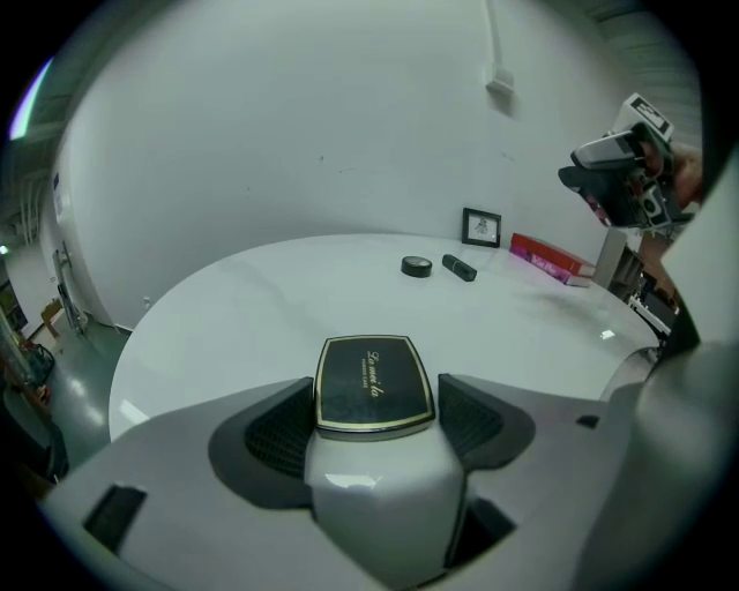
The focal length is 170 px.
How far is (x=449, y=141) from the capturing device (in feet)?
1.264

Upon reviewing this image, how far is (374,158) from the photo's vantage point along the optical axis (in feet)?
1.362

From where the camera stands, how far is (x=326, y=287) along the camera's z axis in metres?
0.220

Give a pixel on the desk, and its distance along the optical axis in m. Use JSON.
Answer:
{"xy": [231, 312], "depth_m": 0.163}

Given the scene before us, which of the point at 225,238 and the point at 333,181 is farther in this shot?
the point at 225,238

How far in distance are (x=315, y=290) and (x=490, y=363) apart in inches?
8.01

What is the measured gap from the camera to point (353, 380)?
0.290 feet

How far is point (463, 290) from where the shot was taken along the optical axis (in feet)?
0.781

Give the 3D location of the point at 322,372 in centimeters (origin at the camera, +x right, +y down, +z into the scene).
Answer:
(-2.8, 4.4, 9.3)

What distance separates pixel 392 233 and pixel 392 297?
0.371 metres

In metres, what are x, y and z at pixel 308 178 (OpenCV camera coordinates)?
(-0.181, -0.336, 0.431)

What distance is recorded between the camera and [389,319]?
17.5cm

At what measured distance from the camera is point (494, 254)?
0.438 metres

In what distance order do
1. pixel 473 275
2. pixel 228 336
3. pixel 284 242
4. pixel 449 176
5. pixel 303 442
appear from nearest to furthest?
pixel 303 442 < pixel 228 336 < pixel 473 275 < pixel 284 242 < pixel 449 176

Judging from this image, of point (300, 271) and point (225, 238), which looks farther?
point (225, 238)

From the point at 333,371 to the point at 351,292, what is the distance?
129 millimetres

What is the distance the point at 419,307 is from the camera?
19.4 cm

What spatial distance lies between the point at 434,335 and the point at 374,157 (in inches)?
19.55

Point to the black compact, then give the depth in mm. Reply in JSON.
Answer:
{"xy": [374, 381], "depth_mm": 88}
